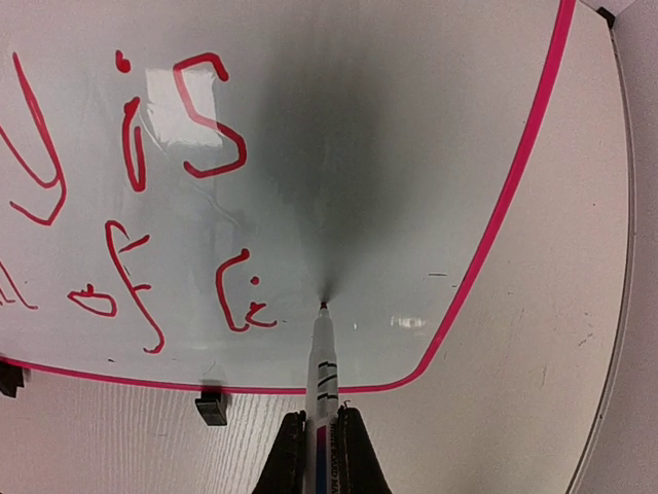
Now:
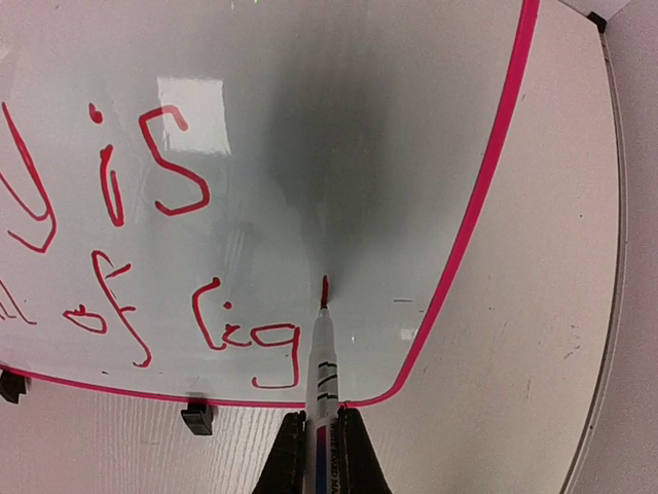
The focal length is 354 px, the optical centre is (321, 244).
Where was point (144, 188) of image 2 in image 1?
[172, 147]
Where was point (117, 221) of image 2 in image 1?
[138, 186]
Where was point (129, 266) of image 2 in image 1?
[147, 237]
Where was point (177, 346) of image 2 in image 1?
[194, 329]
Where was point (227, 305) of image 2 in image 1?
[255, 280]
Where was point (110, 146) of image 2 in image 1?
[137, 99]
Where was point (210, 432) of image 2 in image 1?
[225, 422]
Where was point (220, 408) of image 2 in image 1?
[235, 396]
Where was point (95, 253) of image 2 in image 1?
[109, 224]
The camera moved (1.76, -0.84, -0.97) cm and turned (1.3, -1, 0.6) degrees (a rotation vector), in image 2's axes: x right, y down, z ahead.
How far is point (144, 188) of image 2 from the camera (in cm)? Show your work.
In image 1: (172, 147)
Lens distortion: too large to triangulate
Estimated depth: about 11.8 cm
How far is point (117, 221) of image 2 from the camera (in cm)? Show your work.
In image 1: (138, 186)
Lens distortion: too large to triangulate
Estimated depth: about 12.4 cm
